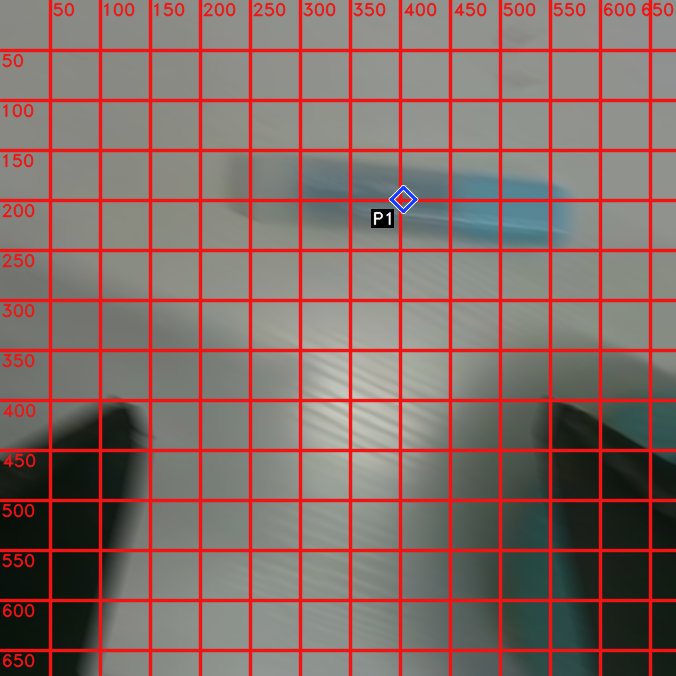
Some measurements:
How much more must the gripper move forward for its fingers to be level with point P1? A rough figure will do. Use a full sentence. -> Depth-wise, along the approach, point P1 lies in front of the fingers by 12 cm.
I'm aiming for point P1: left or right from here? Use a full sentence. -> For alignment with point P1, the direction of travel is right.
